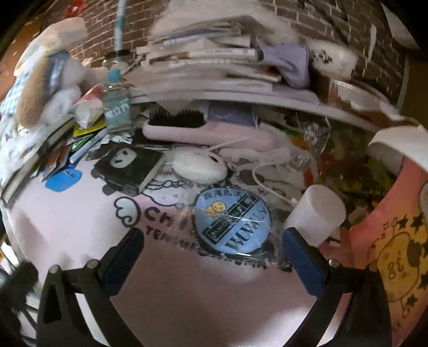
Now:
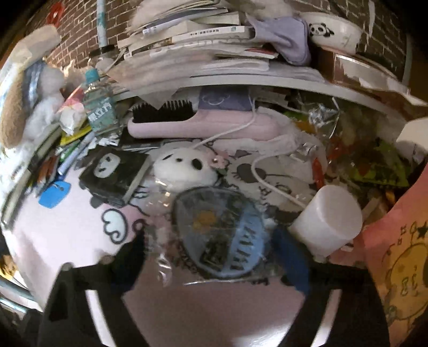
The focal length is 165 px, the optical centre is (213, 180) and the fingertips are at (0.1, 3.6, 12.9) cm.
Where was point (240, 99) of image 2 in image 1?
[244, 115]
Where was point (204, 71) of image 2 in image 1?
[216, 87]
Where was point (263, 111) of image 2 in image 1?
[264, 127]
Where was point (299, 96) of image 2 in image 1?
[296, 116]
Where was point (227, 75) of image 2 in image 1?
[235, 92]
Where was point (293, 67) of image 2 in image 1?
[293, 89]
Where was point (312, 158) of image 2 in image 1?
[304, 169]
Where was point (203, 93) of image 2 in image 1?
[211, 107]
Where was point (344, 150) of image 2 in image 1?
[334, 164]
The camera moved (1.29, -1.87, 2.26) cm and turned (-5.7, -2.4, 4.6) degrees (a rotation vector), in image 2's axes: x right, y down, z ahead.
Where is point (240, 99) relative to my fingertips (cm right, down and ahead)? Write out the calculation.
In image 1: (244, 115)
Lens distortion: small
Without the rotation = (244, 115) rotated by (5.7, 2.4, -4.6) degrees = (247, 92)
Shift in x = 247 − 240 = 7 px, too small to triangulate
Depth by eye ≈ 21.0 cm
Right of the camera ≈ 3.8 cm
Down from the camera ≈ -11.5 cm
From the fingertips = (right, down, depth) − fingertips = (3.8, -11.5, 21.0) − (0.1, 3.6, 12.9) = (3.7, -15.1, 8.1) cm
Between the fingers? no
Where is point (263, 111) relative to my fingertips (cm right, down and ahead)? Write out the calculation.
In image 1: (264, 127)
Lens distortion: small
Without the rotation = (264, 127) rotated by (5.7, 2.4, -4.6) degrees = (269, 103)
Shift in y = 103 − 111 = -8 px, too small to triangulate
Depth by eye ≈ 20.5 cm
Right of the camera ≈ 6.9 cm
Down from the camera ≈ -9.5 cm
From the fingertips = (right, down, depth) − fingertips = (6.9, -9.5, 20.5) − (0.1, 3.6, 12.9) = (6.8, -13.1, 7.6) cm
Between the fingers? no
